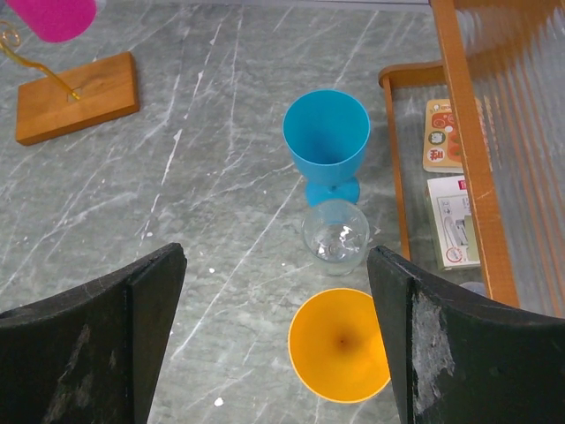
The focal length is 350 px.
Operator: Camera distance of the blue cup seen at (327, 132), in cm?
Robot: 39.0
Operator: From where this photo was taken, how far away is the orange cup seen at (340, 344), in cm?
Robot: 36.6
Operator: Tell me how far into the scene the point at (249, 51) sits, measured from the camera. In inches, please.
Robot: 23.2
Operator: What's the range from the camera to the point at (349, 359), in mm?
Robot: 350
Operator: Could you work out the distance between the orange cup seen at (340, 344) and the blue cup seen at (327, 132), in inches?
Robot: 9.1
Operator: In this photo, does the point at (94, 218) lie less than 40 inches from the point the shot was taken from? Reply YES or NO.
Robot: YES
